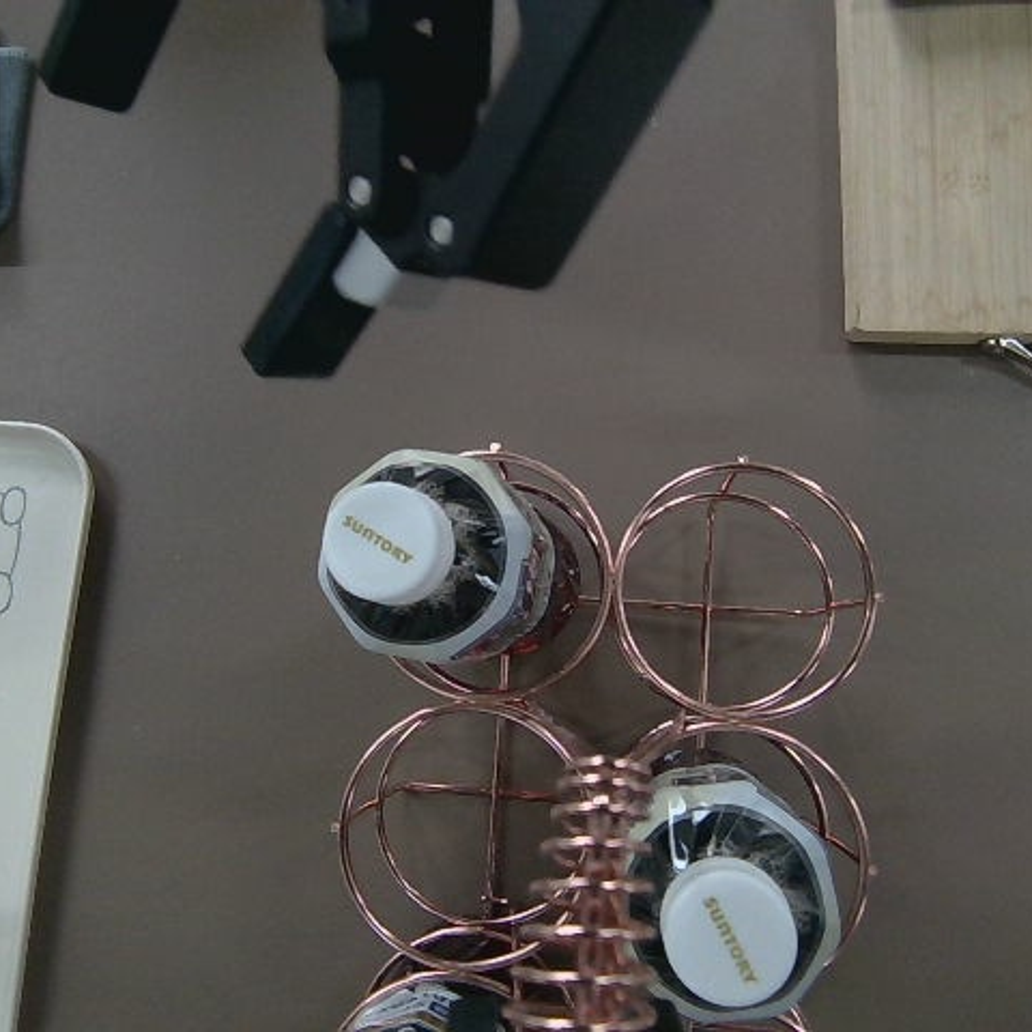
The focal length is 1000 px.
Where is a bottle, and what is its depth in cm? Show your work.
Location: (441, 568)
Edge pixels: (433, 663), (467, 459)
Span in the image = √((467 - 433)² + (663 - 459)²) = 207 px
True span ≈ 6.0 cm
Distance = focal length × true span / span in the image = 1000 × 6.0 / 207 = 29.0 cm
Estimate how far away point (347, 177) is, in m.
0.215
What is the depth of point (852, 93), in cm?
47.7
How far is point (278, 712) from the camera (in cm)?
45.5
